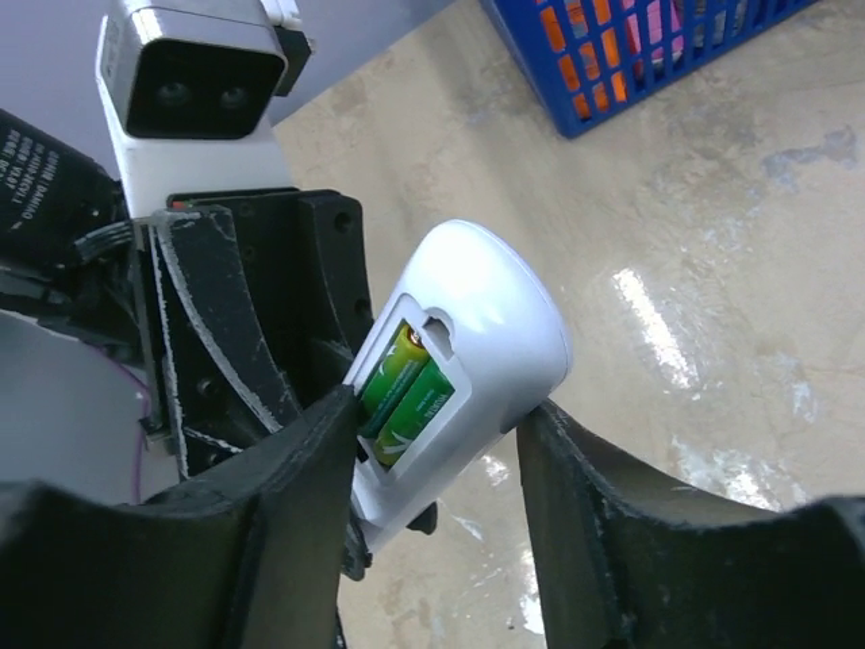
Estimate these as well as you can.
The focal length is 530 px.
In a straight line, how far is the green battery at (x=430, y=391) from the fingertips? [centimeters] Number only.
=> 2.6
